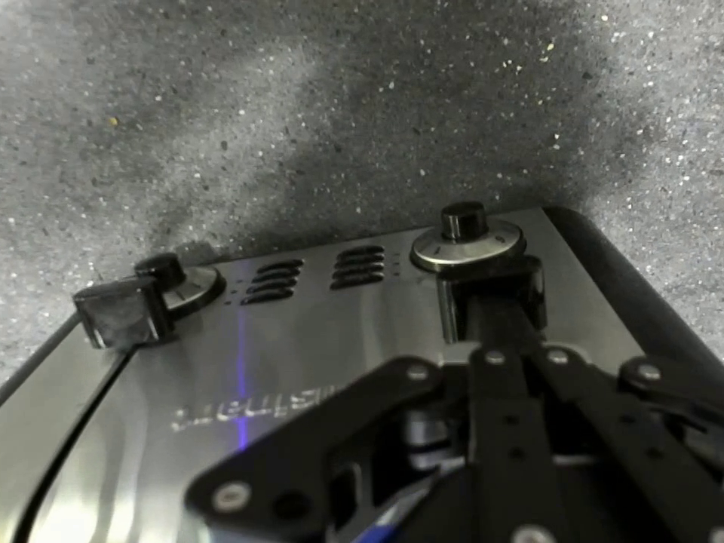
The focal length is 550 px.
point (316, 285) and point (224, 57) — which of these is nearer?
point (316, 285)

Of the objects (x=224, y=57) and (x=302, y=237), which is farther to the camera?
(x=302, y=237)

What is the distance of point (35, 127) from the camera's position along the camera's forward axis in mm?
275

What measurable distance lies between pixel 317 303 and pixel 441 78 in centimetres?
12.6

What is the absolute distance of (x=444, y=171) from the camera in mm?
282

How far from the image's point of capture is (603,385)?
0.114 m

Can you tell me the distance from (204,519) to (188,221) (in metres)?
0.231

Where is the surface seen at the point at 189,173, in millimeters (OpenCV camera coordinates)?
(-86, -49, 282)

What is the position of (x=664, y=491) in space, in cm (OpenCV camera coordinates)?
(4.3, 3.1, 7.5)

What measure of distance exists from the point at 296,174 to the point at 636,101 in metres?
0.172

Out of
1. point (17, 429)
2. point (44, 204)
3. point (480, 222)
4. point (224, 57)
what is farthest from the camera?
point (44, 204)

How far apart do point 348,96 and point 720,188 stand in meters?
0.202

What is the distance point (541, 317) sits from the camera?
6.95 inches

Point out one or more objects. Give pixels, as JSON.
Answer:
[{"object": "black lever", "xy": [492, 269]}]

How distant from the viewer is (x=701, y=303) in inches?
12.37

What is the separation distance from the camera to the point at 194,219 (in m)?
0.292

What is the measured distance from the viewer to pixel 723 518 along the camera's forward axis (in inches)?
2.74

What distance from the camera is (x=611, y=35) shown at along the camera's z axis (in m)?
0.254
